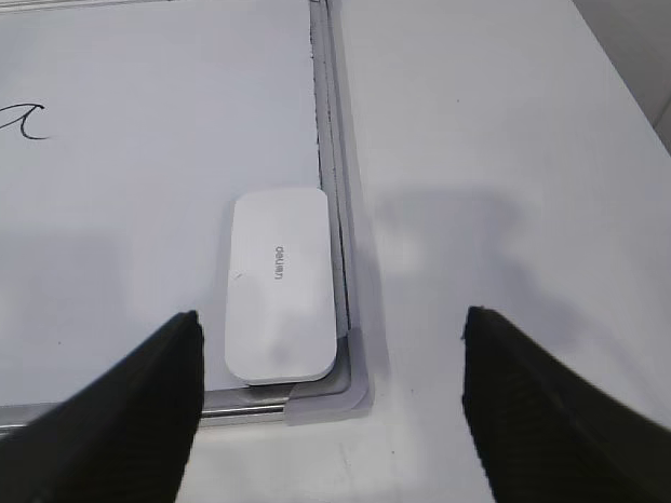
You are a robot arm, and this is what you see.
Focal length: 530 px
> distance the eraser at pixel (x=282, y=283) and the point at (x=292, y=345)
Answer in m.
0.038 m
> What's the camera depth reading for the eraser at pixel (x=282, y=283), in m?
0.305 m
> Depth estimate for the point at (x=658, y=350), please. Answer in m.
0.319 m
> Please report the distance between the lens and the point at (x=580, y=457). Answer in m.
0.071 m
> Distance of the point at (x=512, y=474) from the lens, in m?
0.097 m
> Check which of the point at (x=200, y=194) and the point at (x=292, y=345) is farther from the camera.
The point at (x=200, y=194)
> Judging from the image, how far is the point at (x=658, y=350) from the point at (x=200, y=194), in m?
0.318 m
